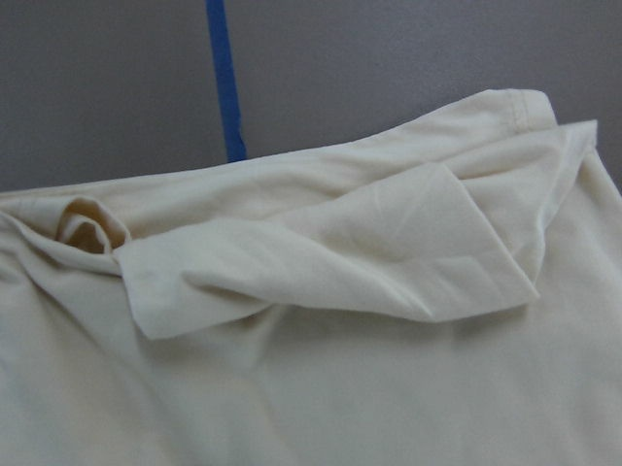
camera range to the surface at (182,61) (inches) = 9.3
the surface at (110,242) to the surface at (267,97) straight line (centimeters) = 10.4
